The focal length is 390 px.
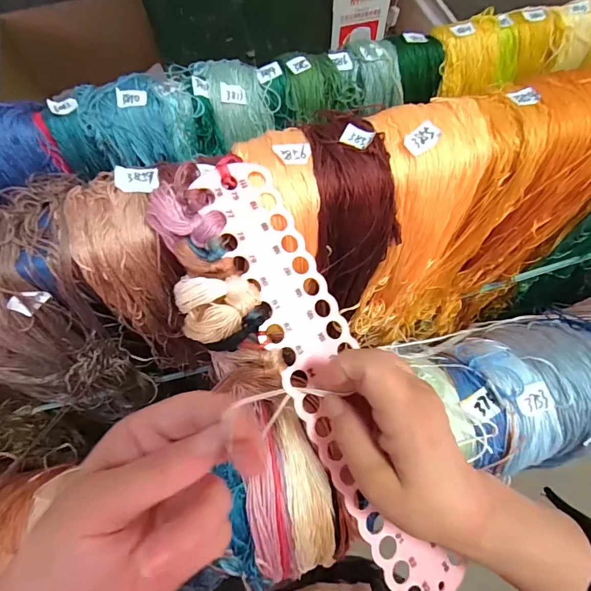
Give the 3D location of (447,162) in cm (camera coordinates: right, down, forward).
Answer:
(10.7, -9.3, 27.2)

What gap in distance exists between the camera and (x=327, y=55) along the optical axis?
16.59 inches

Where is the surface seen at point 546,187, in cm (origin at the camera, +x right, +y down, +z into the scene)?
(20.8, -8.9, 32.2)

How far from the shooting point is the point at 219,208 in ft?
0.784

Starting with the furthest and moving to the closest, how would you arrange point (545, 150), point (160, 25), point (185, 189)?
1. point (160, 25)
2. point (545, 150)
3. point (185, 189)

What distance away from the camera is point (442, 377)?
0.896 feet

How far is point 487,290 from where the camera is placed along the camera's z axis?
48.9cm

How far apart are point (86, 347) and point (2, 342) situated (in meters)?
0.055

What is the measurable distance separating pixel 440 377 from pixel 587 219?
267 mm

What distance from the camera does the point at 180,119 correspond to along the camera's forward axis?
40.4 cm

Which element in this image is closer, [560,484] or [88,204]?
[88,204]

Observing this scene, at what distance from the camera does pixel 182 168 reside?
24.1 centimetres

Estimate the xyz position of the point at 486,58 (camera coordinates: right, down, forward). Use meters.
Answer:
(0.220, -0.272, 0.445)

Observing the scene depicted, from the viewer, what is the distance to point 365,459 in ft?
0.651

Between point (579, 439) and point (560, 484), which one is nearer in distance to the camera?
point (579, 439)

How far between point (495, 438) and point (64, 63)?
1400 millimetres

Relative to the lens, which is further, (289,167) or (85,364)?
(85,364)

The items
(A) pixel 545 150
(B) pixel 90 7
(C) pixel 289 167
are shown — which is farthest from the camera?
(B) pixel 90 7

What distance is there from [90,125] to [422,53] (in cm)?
36.0

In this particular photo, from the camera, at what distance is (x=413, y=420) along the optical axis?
0.187 m

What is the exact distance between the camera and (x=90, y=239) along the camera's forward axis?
24.6 centimetres

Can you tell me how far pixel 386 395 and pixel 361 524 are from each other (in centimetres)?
9.7

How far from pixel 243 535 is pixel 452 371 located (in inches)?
6.87
